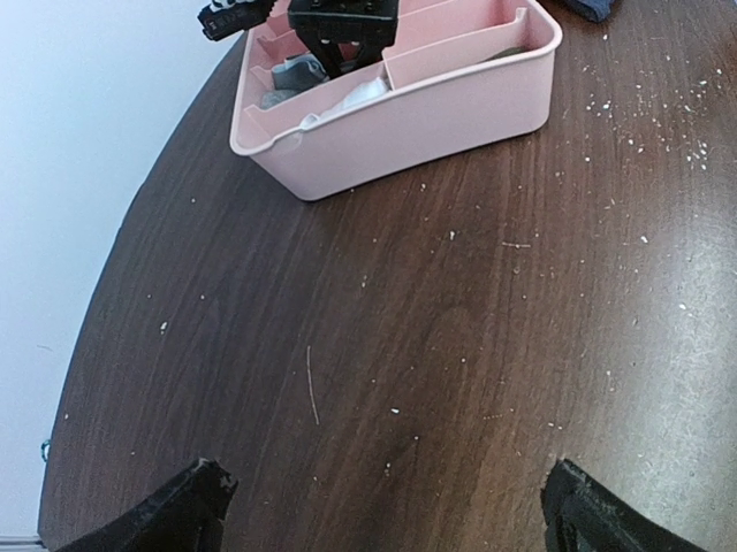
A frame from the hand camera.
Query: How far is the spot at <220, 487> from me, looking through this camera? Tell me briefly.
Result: Close to 0.092 m.
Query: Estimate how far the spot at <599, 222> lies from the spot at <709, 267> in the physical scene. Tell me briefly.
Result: Estimated: 0.084 m.
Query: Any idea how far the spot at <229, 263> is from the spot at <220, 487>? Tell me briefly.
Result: It's about 0.257 m.
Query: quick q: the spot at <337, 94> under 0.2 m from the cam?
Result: Nope.
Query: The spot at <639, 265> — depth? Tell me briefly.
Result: It's about 0.206 m away.
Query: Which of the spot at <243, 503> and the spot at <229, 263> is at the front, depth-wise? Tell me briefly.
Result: The spot at <243, 503> is nearer.
